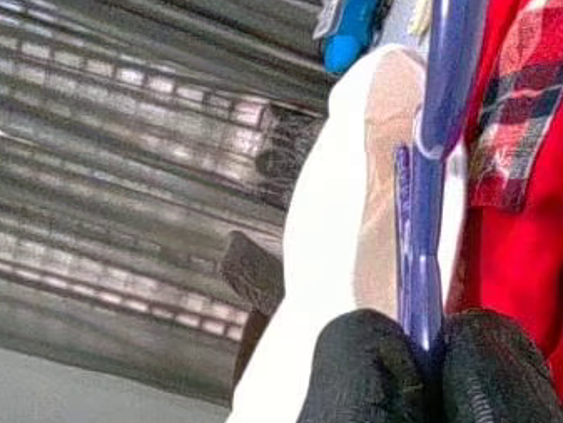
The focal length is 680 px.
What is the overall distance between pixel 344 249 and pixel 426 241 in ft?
0.504

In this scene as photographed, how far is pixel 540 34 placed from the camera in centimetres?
24.6

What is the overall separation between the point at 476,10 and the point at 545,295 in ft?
0.485

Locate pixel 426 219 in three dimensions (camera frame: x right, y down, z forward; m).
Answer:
(0.019, 0.001, 0.089)

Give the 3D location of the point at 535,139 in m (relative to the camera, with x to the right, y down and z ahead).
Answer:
(0.083, -0.024, 0.216)

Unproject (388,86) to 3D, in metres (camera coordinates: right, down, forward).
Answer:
(0.038, -0.043, 0.238)

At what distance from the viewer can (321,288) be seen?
0.838ft

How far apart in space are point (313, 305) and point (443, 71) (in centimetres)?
19.0

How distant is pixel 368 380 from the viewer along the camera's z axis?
71 mm

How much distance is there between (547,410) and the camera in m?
0.066

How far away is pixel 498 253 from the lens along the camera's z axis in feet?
0.727

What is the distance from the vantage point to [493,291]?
8.66 inches

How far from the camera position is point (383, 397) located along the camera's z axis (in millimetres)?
68

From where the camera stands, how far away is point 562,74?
0.727 feet

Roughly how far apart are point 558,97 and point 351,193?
7.8 centimetres

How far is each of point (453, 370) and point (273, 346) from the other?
215mm

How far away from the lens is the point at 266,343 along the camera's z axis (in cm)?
29.5

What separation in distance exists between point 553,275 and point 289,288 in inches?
4.52
